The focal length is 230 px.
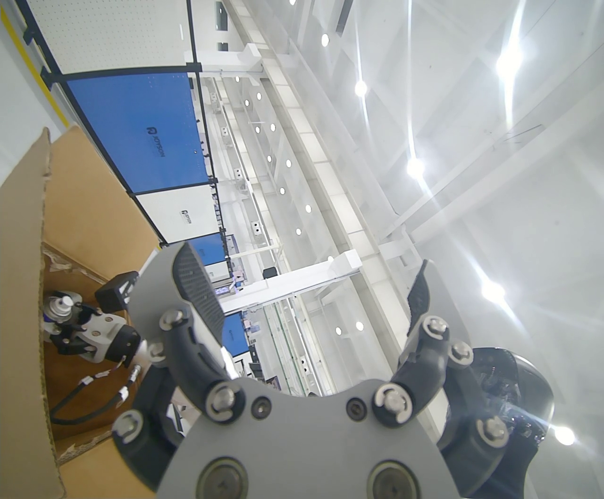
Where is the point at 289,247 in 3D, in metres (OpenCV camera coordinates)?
(-0.573, -0.047, 7.168)

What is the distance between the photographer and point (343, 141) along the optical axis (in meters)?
5.46

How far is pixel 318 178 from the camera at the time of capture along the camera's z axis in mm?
5866

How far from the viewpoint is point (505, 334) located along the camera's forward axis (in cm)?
356.9

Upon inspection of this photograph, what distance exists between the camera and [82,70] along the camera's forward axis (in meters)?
1.48

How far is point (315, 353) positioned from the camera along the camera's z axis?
676.7 centimetres

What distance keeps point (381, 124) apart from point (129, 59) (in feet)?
14.17

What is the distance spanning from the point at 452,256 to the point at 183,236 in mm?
4754

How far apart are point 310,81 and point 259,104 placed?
2.23 metres

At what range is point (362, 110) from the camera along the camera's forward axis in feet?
15.94

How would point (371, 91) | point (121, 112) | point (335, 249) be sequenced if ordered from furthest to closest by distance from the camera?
point (335, 249), point (371, 91), point (121, 112)

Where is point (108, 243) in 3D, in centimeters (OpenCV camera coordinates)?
(-31.0, -0.9, 33.6)

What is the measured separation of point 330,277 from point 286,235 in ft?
7.24

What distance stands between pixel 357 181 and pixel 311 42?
149.10 inches

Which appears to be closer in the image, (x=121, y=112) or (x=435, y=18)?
(x=121, y=112)

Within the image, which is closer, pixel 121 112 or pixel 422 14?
pixel 121 112

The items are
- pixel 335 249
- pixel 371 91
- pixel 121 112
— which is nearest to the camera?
pixel 121 112

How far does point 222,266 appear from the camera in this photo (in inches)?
205.11

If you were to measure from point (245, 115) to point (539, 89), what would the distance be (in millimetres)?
7868

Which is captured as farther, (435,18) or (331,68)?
(331,68)

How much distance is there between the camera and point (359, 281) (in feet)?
18.67

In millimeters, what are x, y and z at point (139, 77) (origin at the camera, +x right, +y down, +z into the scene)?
(-1355, -1377, 1695)

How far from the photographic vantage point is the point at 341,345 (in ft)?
21.40
